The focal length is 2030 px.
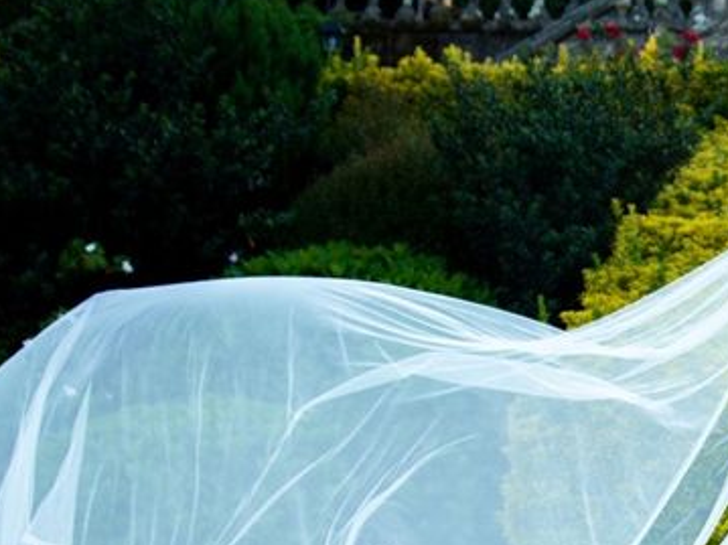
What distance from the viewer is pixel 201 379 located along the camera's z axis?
6.88 meters

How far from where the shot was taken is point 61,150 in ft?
55.2

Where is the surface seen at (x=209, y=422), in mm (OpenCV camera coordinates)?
(-509, 499, 6838)

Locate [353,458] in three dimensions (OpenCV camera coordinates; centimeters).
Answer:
(-3, 62, 678)

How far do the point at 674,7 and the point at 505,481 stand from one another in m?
16.3

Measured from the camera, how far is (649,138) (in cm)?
1677

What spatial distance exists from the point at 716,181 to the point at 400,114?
164 inches

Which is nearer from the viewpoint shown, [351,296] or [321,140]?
[351,296]

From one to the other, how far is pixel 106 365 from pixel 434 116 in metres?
11.4

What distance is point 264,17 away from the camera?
18.7 m

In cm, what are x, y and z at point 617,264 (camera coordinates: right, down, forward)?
(176, -6, 1411)

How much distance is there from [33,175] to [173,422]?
1010 cm

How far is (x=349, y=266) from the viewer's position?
15319 mm

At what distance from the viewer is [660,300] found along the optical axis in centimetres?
712

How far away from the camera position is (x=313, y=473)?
22.1 feet

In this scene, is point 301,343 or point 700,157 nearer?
point 301,343

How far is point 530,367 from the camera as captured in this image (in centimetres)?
696

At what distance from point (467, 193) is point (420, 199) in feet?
2.62

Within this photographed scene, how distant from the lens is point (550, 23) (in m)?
23.1

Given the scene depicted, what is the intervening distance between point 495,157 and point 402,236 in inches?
42.8

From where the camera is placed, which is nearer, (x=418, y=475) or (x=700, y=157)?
(x=418, y=475)
